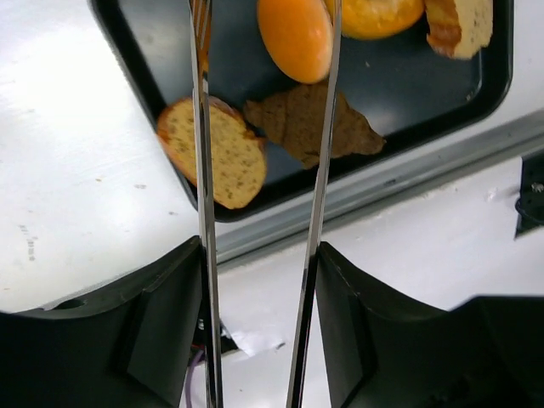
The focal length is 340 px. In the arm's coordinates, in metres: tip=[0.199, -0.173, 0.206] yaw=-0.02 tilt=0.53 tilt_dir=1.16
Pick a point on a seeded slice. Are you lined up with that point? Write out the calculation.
Seeded slice: pixel (216, 151)
Going straight down, the gripper lands at: (226, 156)
Offset right in the picture ≈ -0.009 m
Offset up in the picture ≈ 0.005 m
Picture right, in the arm's axes = (cos(yaw), sin(yaw)) = (cos(-0.02), sin(-0.02)) = (1.000, -0.020)
Picture up, in the arm's axes = (-sin(yaw), cos(yaw)) = (0.020, 1.000)
Move = offset right * picture right + offset up * picture up = -0.009 * (1.000, -0.020) + 0.005 * (0.020, 1.000) = (-0.009, 0.005) m
Target = tip + move = (0.199, -0.173) + (-0.009, 0.005) = (0.190, -0.168) m
Distance to move = sqrt((-0.009)^2 + 0.005^2) = 0.010 m
Lined up (within 0.02 m)? 0.010 < 0.02, so yes
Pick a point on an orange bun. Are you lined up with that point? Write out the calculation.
Orange bun: pixel (295, 36)
Going straight down, the gripper lands at: (226, 156)
Offset right in the picture ≈ 0.055 m
Offset up in the picture ≈ 0.095 m
Picture right, in the arm's axes = (cos(yaw), sin(yaw)) = (cos(-0.02), sin(-0.02)) = (1.000, -0.020)
Picture up, in the arm's axes = (-sin(yaw), cos(yaw)) = (0.020, 1.000)
Move = offset right * picture right + offset up * picture up = 0.055 * (1.000, -0.020) + 0.095 * (0.020, 1.000) = (0.057, 0.094) m
Target = tip + move = (0.199, -0.173) + (0.057, 0.094) = (0.256, -0.079) m
Distance to move = sqrt(0.057^2 + 0.094^2) = 0.110 m
Lined up (within 0.02 m)? 0.110 >= 0.02, so no
